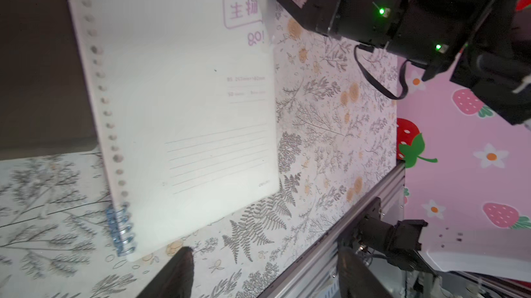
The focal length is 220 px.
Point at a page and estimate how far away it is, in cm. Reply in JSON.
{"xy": [173, 34], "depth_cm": 20.9}
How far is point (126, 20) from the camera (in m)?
0.183
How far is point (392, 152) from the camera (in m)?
0.627
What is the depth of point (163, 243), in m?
0.221
